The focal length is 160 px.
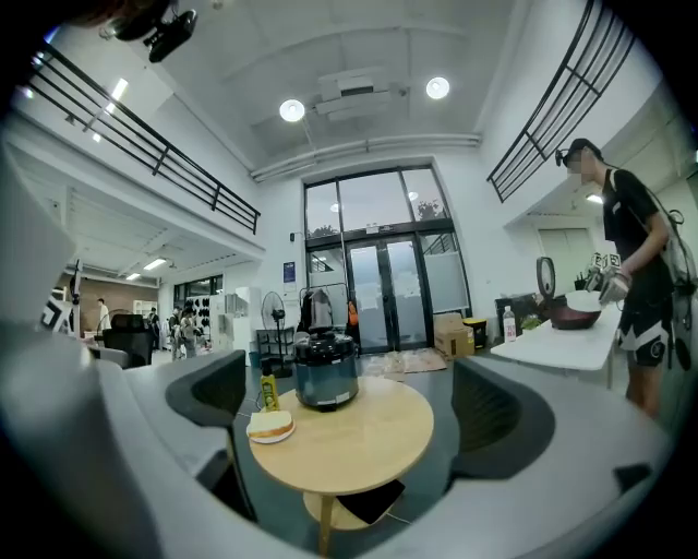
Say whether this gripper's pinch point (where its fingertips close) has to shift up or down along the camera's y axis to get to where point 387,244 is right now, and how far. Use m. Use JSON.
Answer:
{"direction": "up", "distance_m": 0.752}

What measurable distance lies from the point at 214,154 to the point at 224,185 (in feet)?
2.502

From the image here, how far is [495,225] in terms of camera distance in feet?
9.641

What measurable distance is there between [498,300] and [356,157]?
15.037 feet

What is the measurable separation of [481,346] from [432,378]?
140.9 centimetres

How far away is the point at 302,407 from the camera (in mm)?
503

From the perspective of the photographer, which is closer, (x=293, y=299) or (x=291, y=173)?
(x=293, y=299)

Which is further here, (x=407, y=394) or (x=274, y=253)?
(x=274, y=253)

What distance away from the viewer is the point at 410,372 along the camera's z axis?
2.150 metres

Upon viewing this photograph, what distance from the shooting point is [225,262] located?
394.5 centimetres

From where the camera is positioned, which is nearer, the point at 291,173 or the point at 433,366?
the point at 433,366

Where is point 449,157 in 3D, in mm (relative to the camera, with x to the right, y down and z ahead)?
(2765, -3124, 3402)

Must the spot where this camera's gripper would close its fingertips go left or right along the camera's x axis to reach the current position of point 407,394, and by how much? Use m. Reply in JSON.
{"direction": "right", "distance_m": 0.237}

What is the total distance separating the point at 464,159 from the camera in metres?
3.314

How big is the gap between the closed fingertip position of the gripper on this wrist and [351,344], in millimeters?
535

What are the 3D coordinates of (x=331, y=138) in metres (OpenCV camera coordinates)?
(-0.433, -3.976, 3.962)

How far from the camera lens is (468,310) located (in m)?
3.103

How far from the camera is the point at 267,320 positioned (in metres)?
2.837

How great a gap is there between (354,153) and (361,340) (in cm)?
451.9

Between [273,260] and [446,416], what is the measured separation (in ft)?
13.345

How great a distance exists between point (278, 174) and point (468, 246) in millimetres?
4965

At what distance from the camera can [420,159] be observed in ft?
12.021

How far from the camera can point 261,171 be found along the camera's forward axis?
3754 mm

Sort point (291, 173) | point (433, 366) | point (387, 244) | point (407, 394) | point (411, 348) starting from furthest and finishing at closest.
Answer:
1. point (291, 173)
2. point (387, 244)
3. point (411, 348)
4. point (433, 366)
5. point (407, 394)

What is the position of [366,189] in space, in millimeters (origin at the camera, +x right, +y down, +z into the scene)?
(547, -2230, 3986)

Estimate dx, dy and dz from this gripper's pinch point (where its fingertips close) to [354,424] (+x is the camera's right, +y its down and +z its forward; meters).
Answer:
(0.034, 0.396, 0.289)

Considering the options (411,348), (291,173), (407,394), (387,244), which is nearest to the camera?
(407,394)
